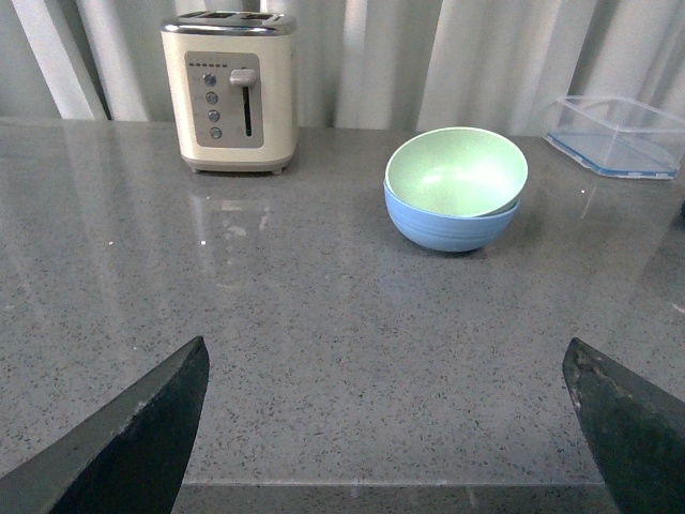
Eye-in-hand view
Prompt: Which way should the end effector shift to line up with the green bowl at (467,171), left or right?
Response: right

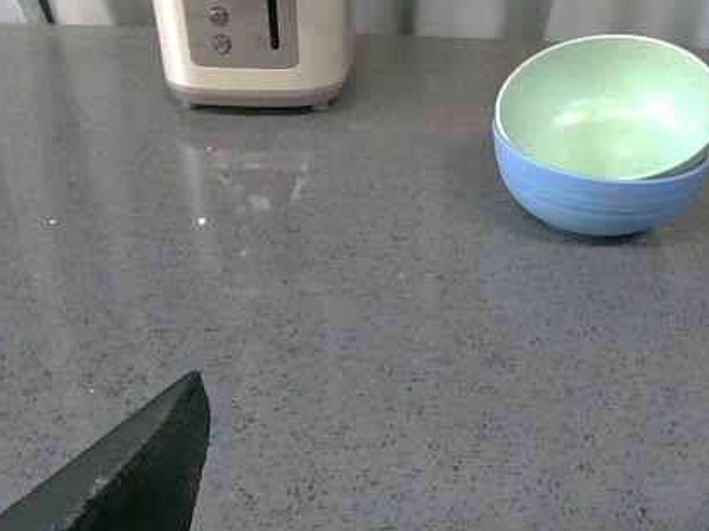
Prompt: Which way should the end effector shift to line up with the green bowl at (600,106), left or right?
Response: right

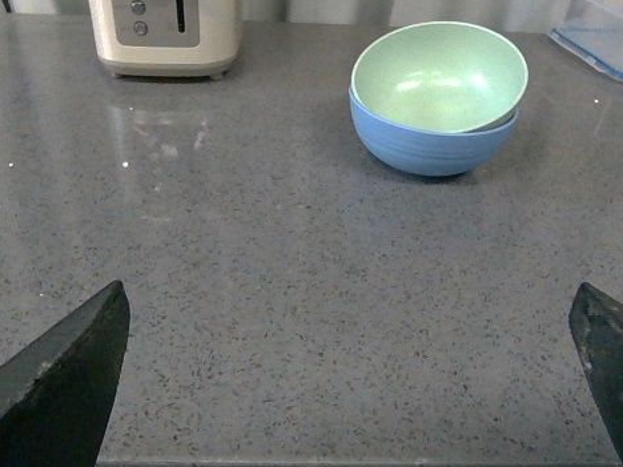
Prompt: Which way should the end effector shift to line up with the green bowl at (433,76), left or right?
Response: right

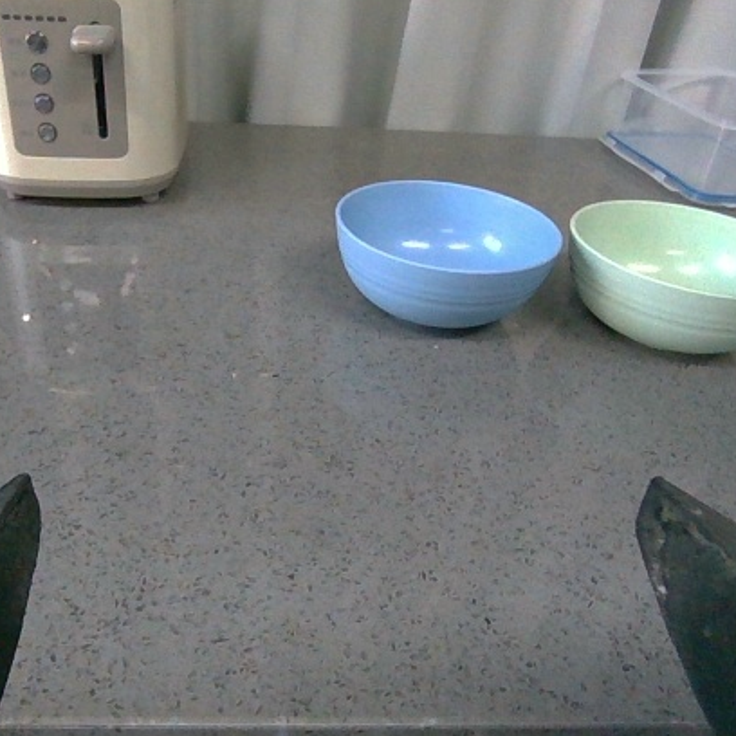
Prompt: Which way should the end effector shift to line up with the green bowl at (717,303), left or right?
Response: right

